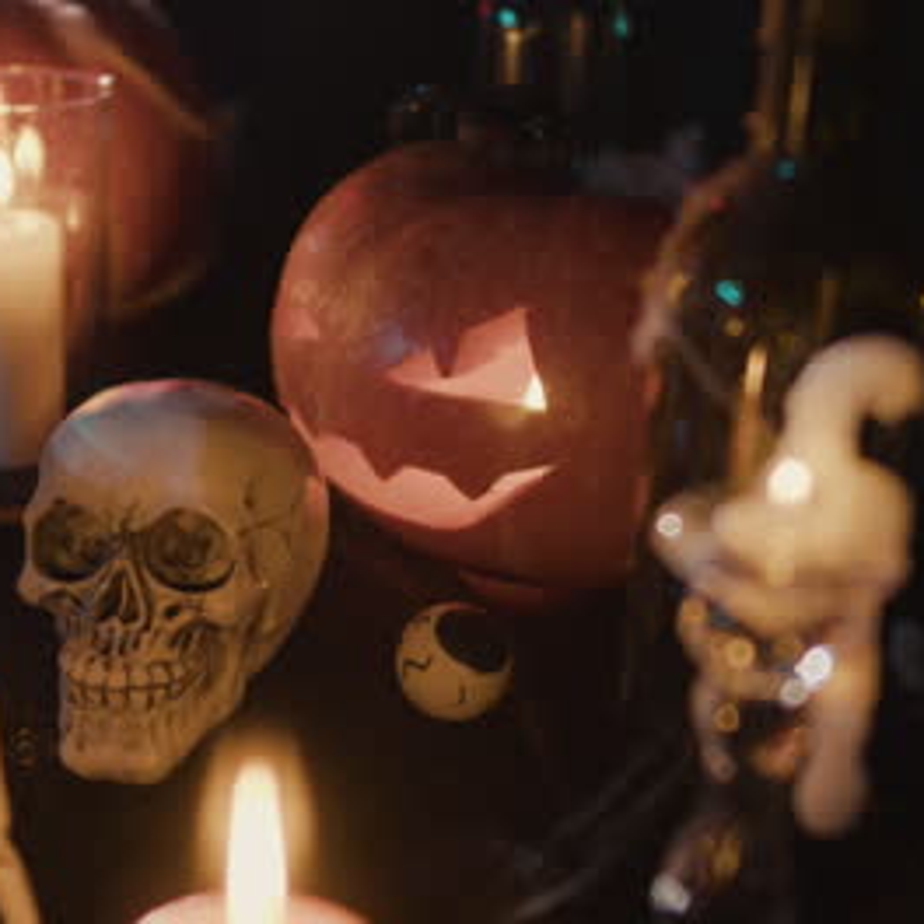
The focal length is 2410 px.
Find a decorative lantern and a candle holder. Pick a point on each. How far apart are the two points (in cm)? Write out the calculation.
Decorative lantern: pixel (474, 362), depth ~ 81.5 cm
Candle holder: pixel (5, 264), depth ~ 93.2 cm
Difference across the image ~ 17.7 cm
Depth difference = 93.2 - 81.5 = 11.7 cm
Straight-line distance = sqrt(difference across the image**2 + depth difference**2) = sqrt(17.7**2 + 11.7**2) = 21.2 cm
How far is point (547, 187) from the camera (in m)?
0.822
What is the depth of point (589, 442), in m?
0.806
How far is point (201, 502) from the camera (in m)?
0.752
